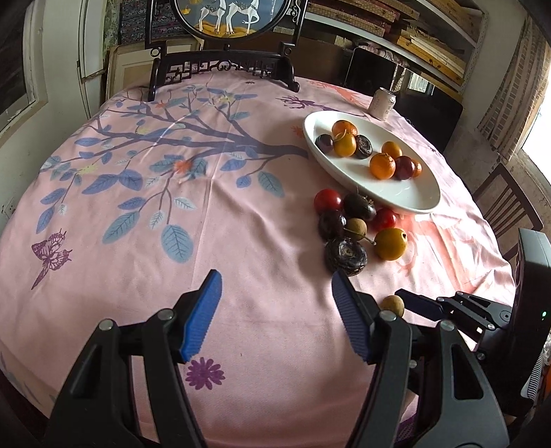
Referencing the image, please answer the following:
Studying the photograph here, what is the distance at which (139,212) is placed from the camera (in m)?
0.189

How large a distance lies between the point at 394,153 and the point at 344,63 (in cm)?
103.6

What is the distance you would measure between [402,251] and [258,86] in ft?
1.644

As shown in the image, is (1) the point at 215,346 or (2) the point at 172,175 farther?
(2) the point at 172,175

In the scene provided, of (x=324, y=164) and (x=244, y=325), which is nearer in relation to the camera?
(x=244, y=325)

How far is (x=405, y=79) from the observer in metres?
1.875

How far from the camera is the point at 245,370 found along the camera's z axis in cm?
12.7

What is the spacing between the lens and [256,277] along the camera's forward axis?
0.580 ft

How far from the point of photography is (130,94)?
1.176ft

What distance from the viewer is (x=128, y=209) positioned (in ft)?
0.618

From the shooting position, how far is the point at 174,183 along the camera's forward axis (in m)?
0.222

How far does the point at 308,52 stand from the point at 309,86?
636 millimetres

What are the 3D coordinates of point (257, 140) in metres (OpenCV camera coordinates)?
(-0.027, -0.124, 0.303)

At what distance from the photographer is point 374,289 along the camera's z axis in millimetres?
191

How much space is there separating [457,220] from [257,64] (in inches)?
23.93

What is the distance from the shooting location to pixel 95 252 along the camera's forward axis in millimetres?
149

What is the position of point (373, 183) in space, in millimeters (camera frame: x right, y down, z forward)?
(143, -59, 289)

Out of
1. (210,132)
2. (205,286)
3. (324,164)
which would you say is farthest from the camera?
(210,132)

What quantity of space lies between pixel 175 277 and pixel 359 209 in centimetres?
19.0

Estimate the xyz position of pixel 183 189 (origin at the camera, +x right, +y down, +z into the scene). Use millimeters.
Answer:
(-100, -37, 218)

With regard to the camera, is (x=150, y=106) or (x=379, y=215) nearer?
(x=379, y=215)

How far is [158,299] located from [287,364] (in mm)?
110

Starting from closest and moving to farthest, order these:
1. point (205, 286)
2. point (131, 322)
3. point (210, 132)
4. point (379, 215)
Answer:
point (205, 286) → point (131, 322) → point (379, 215) → point (210, 132)
